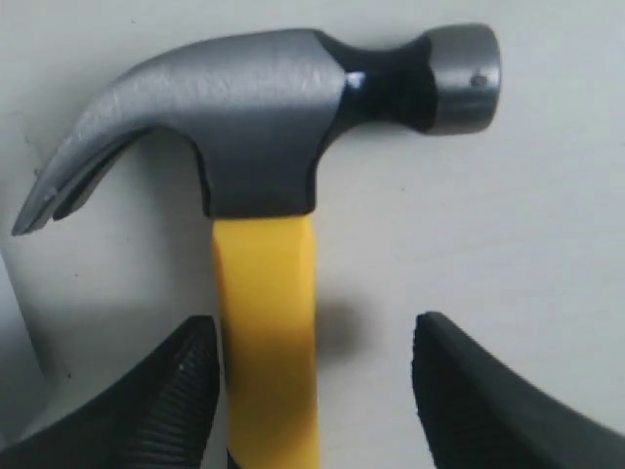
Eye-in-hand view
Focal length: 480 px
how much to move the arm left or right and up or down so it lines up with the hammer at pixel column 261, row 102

1.2 centimeters to the left, then 6.1 centimeters up

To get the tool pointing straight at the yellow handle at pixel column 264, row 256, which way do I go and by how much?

1.3 centimeters to the left, then 2.5 centimeters up

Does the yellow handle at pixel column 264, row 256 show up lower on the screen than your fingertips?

no

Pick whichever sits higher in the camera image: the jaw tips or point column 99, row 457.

the jaw tips

